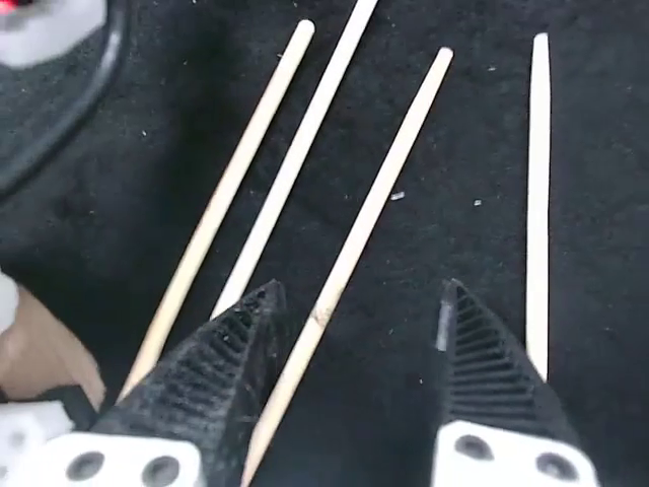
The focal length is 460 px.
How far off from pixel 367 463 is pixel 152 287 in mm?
90

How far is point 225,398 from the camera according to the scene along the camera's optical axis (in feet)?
0.305

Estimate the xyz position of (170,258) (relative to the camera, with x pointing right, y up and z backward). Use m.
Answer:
(-0.055, -0.005, -0.153)

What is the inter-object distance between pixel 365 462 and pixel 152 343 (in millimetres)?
78

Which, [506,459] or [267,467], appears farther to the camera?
[267,467]

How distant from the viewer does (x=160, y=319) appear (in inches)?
5.92

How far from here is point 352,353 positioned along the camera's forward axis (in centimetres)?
14.8

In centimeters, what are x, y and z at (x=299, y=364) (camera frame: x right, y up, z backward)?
(-1.2, -3.9, -14.8)

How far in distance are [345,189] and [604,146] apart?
3.43 inches

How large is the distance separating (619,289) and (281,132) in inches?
4.81

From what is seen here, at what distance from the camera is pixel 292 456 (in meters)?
0.145

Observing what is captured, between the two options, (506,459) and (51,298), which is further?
(51,298)

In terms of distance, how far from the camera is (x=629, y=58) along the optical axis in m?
0.154

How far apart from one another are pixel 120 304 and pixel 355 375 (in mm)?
81

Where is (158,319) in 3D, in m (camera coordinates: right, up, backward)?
(-0.058, -0.025, -0.150)

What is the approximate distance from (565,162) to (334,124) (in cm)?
7.8

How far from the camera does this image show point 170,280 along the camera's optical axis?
0.498 ft

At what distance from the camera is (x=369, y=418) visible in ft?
0.478

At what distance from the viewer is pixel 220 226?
0.504 feet

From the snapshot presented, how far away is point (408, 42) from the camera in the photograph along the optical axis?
15.8 centimetres
